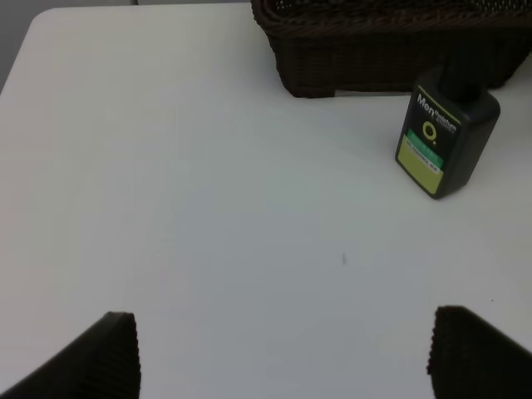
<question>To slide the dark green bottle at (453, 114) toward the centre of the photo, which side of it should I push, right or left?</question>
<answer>right</answer>
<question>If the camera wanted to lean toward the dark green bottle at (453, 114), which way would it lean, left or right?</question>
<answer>right</answer>
